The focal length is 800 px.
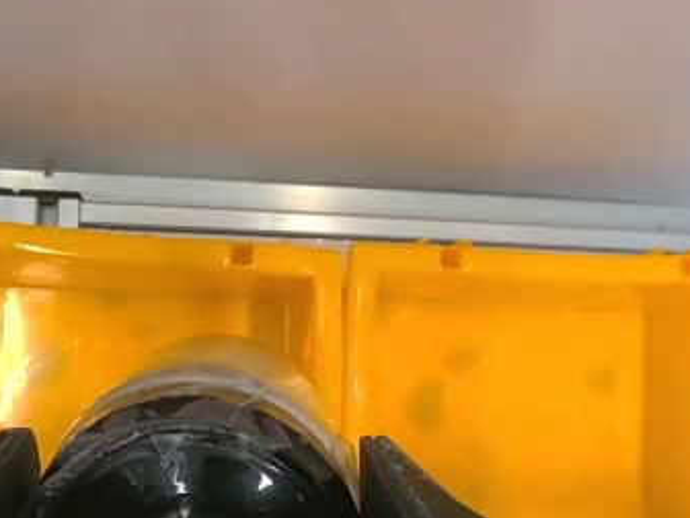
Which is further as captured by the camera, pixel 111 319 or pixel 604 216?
pixel 604 216

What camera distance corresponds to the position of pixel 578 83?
10.94 inches

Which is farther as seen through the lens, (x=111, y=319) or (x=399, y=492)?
(x=111, y=319)

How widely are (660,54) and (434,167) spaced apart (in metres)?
0.125

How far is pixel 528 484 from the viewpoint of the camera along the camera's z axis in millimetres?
354

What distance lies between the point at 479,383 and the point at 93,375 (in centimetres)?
16.6

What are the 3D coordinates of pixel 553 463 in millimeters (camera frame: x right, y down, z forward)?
(90, 90, 358)

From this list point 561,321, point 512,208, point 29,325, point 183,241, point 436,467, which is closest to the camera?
point 183,241

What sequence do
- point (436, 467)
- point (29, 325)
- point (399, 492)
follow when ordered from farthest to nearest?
point (436, 467), point (29, 325), point (399, 492)

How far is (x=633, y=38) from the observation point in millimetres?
246

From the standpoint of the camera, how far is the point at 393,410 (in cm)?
34.6

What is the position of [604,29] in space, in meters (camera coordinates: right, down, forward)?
(0.072, -0.064, 0.241)

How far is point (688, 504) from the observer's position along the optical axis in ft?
1.110

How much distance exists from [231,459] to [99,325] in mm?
222

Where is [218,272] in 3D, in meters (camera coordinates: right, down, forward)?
(-0.042, 0.005, 0.265)

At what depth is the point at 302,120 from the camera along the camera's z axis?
31.0 cm

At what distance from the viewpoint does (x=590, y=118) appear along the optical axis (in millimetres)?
310

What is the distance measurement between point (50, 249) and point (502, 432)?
0.685 ft

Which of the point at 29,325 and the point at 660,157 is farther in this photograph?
the point at 660,157

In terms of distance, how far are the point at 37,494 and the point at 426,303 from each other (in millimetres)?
252

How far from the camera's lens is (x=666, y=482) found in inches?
13.84

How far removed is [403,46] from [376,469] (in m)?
0.158

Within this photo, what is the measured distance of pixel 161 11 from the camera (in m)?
0.229
